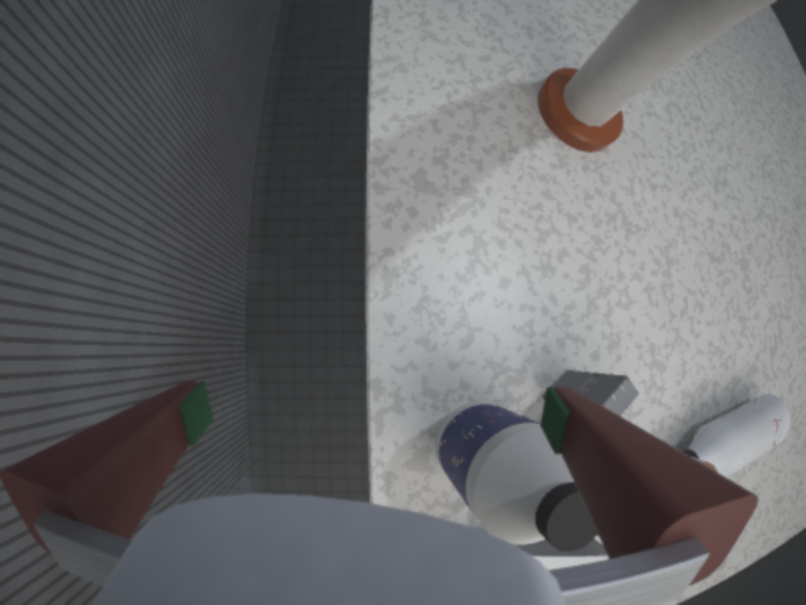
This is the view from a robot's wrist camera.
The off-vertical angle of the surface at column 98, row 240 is 0 deg.
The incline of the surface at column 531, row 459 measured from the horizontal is 56 deg.
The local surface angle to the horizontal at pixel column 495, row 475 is 56 deg.
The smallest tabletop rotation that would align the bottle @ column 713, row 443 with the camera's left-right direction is 9 deg.
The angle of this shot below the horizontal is 82 deg.
